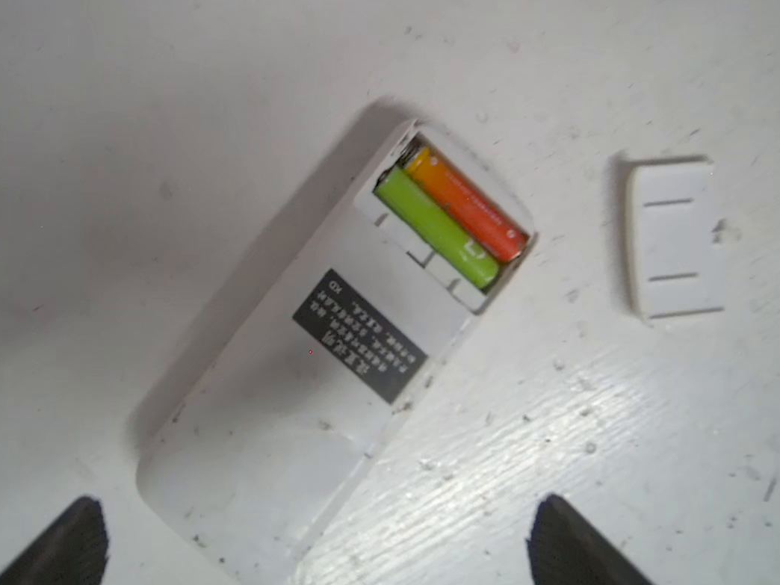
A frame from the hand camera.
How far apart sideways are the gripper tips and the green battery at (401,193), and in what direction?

right: 2.7 centimeters

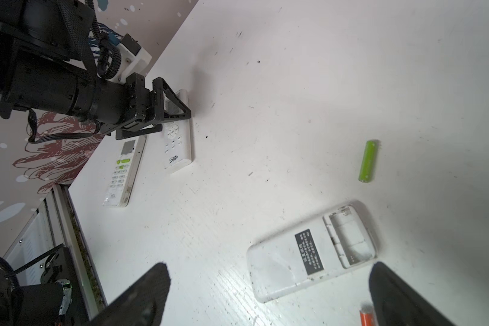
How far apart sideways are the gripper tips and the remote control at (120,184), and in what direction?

left: 27.8 centimeters

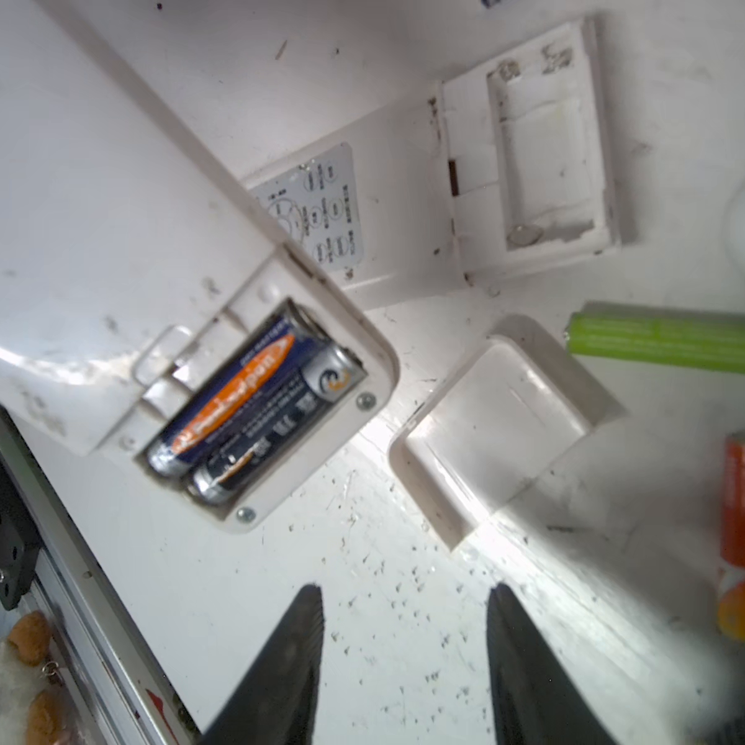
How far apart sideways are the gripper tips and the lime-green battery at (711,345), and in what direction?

right: 6.9 centimeters

